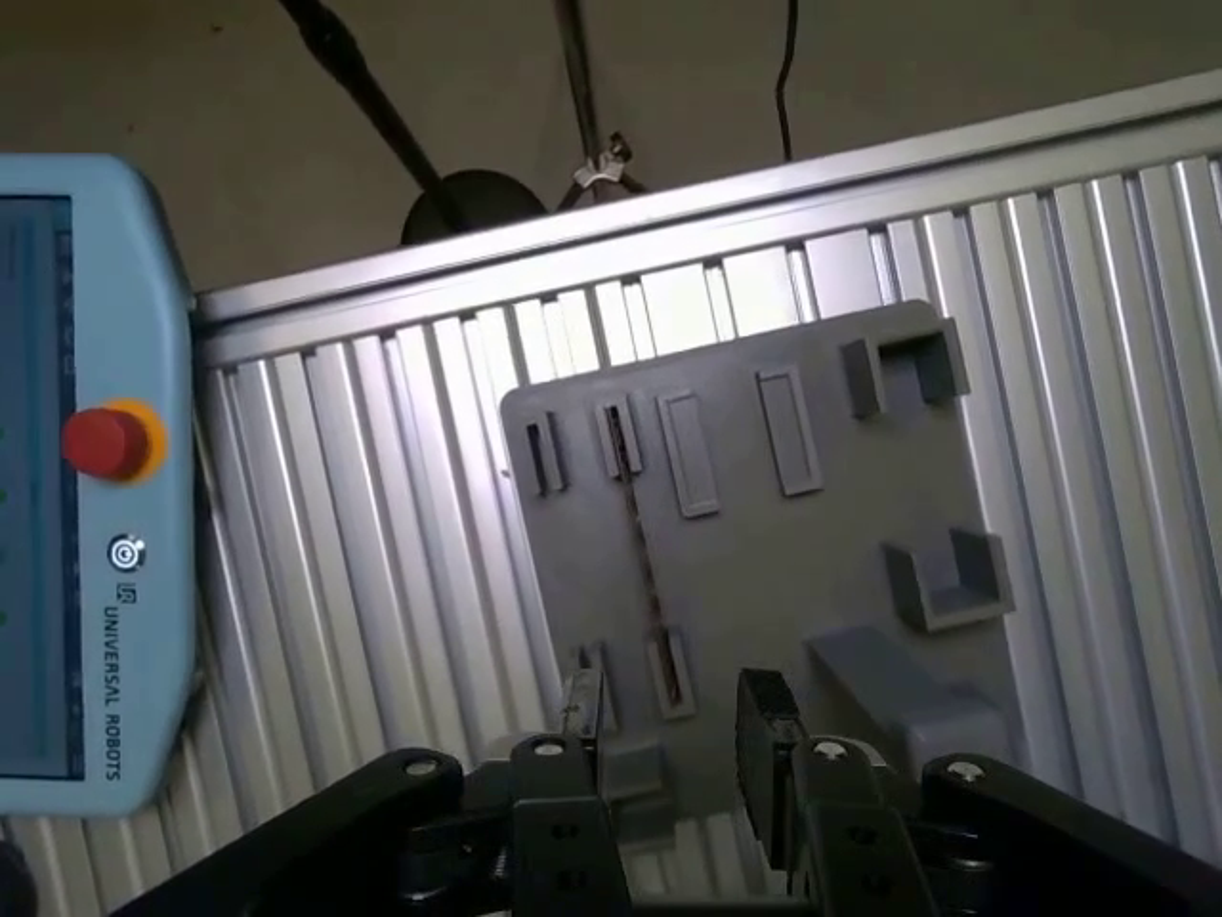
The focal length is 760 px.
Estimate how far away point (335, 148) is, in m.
1.149
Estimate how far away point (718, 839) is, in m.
0.362
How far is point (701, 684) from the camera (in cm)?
35.4
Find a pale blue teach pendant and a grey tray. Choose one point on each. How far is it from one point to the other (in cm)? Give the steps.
Pale blue teach pendant: at (75, 572), depth ≈ 33.5 cm
Grey tray: at (804, 556), depth ≈ 35.0 cm
Offset across the image ≈ 33.0 cm
Depth offset = 35.0 − 33.5 = 1.5 cm
Straight-line distance = √(offset across the image² + depth offset²) = √(33.0² + 1.5²) = 33.0 cm
